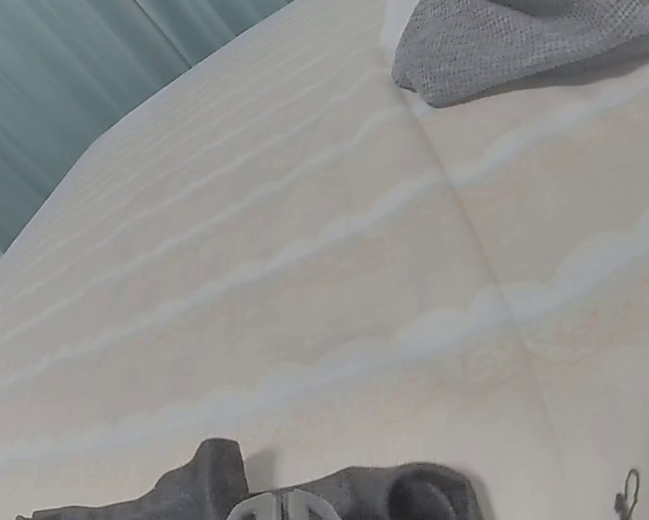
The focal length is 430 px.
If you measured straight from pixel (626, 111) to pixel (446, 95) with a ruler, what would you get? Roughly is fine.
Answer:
4 in.
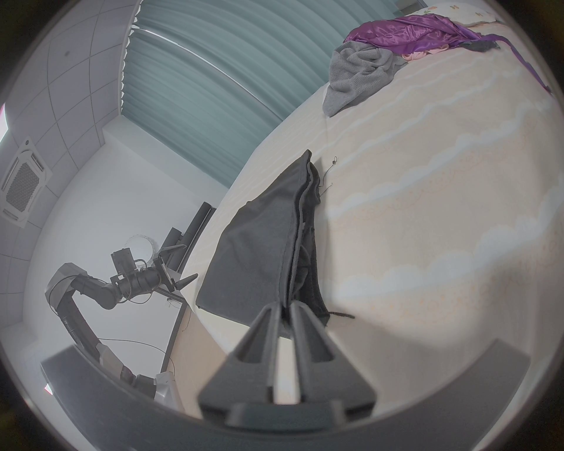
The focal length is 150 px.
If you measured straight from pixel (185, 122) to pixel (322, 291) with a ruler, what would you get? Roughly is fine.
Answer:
99 in.
